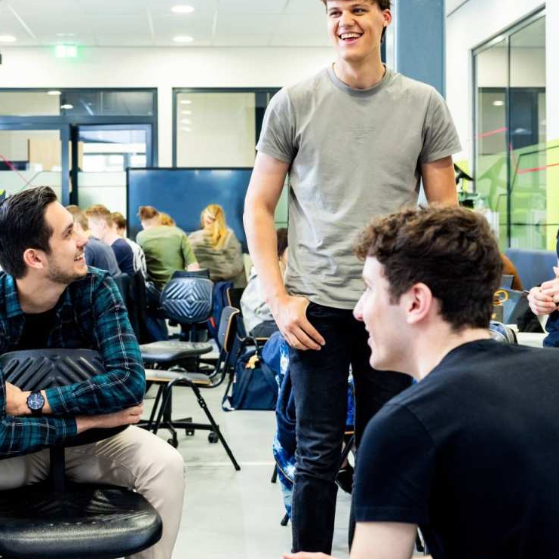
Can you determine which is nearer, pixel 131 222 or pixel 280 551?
pixel 280 551

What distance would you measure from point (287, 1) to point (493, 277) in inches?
344

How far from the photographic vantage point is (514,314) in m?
4.60

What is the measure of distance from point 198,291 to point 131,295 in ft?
2.59

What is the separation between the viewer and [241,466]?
4692 mm

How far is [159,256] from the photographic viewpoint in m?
8.81

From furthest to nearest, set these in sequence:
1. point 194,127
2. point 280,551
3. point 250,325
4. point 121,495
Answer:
1. point 194,127
2. point 250,325
3. point 280,551
4. point 121,495

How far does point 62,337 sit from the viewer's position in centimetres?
245

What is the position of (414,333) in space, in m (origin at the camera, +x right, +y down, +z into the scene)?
(0.18, 0.07, 1.29)

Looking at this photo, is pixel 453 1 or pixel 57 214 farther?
pixel 453 1

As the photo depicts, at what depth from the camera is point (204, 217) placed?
948cm

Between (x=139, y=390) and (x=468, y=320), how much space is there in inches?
49.9

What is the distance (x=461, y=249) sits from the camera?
127cm

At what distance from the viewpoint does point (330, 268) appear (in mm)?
2368

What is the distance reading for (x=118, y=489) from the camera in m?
2.32

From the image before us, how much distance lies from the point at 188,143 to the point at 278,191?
9759mm

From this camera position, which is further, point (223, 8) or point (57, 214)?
point (223, 8)

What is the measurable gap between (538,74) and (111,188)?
238 inches

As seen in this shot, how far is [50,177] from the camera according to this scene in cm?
1214

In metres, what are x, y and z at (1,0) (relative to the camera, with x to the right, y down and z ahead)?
(-2.70, -2.71, 9.53)

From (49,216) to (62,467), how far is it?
604mm

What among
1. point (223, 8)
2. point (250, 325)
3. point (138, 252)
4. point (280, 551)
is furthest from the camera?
point (223, 8)

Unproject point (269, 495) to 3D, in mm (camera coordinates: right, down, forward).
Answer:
(-42, 936, 4177)
